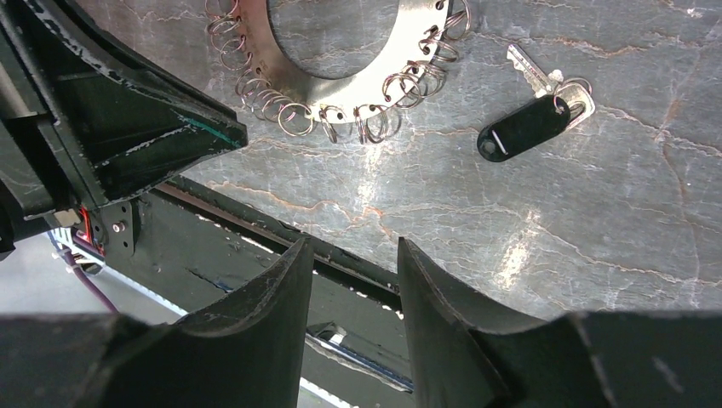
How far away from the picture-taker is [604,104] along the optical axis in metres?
0.18

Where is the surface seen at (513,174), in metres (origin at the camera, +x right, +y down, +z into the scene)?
(0.088, -0.017, 0.208)

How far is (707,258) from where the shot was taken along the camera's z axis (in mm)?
185

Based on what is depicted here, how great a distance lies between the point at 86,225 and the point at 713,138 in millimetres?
496

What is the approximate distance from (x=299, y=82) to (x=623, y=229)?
0.682ft

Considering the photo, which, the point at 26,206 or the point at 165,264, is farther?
the point at 165,264

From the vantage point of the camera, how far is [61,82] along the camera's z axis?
0.14 metres

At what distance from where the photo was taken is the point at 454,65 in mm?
201

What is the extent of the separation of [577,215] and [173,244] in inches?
12.92

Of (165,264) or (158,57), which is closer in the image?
(158,57)

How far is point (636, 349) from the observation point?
0.03m

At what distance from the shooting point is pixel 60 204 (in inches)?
6.02

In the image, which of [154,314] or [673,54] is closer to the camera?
[673,54]

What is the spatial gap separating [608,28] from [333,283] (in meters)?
0.23

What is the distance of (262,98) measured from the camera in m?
0.26

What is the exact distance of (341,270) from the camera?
0.938 feet

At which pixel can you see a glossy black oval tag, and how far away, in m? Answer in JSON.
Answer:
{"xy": [521, 128], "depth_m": 0.195}

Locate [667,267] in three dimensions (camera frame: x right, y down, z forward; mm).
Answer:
(164, 33, 193)
